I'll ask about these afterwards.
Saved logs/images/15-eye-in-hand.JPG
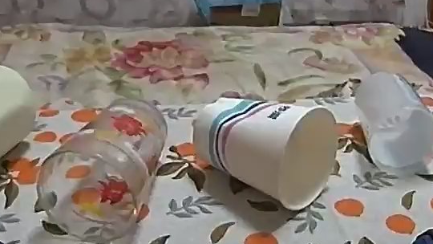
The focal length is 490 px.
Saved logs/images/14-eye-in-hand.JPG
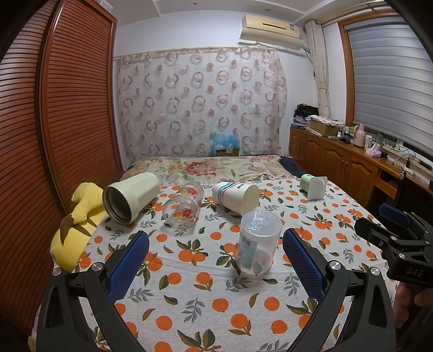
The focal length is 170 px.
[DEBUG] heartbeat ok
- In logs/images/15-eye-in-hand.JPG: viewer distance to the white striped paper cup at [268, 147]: 0.306m
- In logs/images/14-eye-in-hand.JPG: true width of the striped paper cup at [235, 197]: 0.062m
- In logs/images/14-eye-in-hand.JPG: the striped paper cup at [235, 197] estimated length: 0.103m
